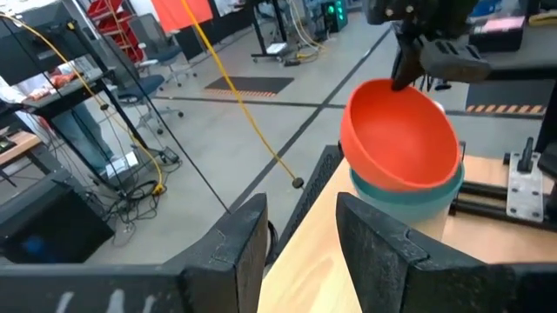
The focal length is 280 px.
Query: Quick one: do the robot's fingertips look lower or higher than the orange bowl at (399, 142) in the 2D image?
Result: Lower
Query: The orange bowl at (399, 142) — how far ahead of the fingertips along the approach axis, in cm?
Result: Approximately 27.0 cm
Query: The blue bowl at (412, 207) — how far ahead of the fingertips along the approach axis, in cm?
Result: Approximately 21.1 cm
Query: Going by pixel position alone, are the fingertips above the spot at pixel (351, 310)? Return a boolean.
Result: True
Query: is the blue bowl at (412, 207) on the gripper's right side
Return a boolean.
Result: True
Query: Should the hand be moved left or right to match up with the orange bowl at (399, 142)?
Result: Right
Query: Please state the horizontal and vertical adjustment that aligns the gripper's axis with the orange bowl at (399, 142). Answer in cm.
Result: Right 14.9 cm, down 5.2 cm
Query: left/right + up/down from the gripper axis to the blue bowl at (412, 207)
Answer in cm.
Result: Right 15.3 cm, down 12.0 cm
